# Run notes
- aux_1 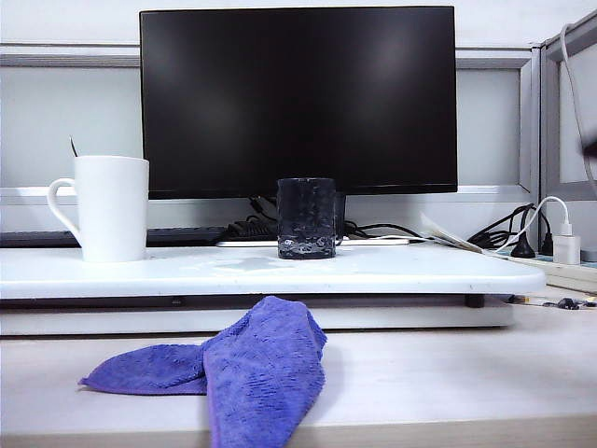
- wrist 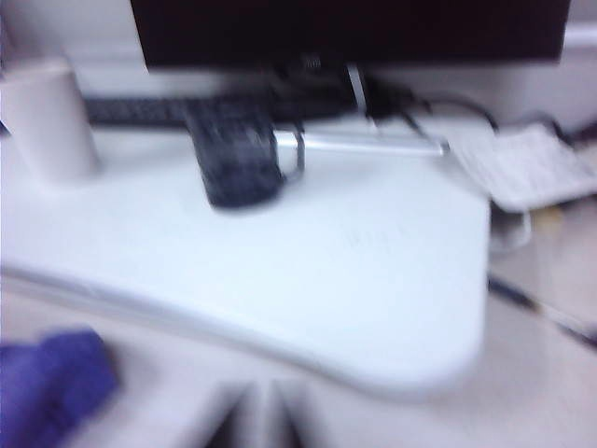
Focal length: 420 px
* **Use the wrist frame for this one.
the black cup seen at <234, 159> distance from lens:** 0.368m
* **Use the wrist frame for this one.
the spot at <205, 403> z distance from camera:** 0.266m
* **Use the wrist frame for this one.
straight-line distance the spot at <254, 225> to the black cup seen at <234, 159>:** 0.060m
